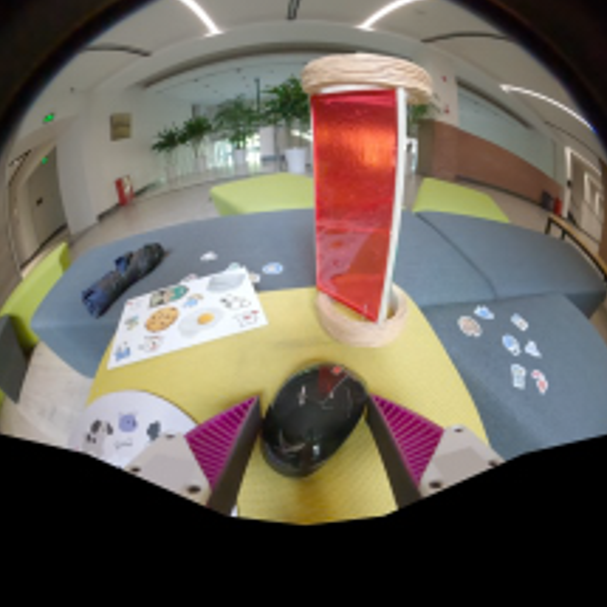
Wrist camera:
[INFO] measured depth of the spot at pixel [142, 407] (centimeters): 18.4
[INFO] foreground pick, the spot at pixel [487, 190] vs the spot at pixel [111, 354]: spot at pixel [111, 354]
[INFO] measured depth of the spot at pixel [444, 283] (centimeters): 40.9
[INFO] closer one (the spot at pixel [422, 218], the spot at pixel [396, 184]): spot at pixel [396, 184]
